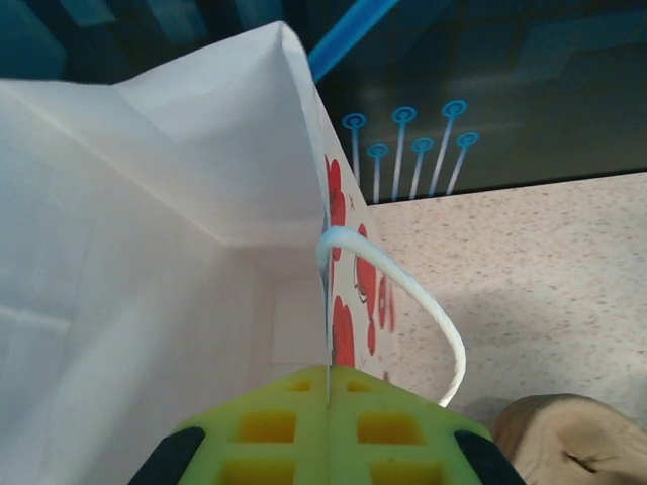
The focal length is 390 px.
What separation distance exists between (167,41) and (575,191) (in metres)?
0.380

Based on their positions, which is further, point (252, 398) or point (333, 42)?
point (333, 42)

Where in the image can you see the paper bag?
(151, 253)

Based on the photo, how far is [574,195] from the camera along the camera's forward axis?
1.258ft

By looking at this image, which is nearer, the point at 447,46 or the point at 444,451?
the point at 444,451

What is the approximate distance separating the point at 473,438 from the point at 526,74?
0.891 ft

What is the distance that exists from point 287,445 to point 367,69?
0.783 ft

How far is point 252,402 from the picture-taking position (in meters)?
0.072

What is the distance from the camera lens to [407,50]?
238 mm

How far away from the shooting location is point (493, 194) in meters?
0.392

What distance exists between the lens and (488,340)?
34.1 cm

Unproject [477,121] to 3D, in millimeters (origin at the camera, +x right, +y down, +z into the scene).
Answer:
(119, -93, 302)

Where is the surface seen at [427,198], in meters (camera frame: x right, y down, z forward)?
(0.106, -0.044, 0.404)

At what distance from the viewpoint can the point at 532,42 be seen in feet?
0.786

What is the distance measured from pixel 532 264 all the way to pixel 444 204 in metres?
0.098

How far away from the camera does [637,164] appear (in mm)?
375

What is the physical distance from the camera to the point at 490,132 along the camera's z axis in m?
0.316

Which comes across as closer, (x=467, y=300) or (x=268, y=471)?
(x=268, y=471)
